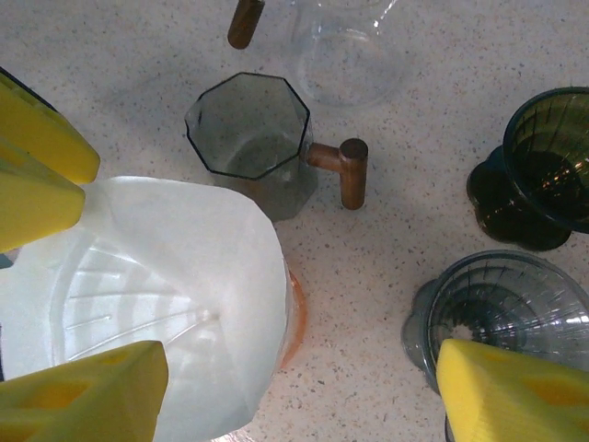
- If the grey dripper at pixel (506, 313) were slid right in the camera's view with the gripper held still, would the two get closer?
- No.
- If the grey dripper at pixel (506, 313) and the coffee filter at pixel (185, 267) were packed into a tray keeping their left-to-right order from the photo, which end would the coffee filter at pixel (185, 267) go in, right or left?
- Left.
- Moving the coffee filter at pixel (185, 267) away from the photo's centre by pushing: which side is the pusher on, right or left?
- Right.
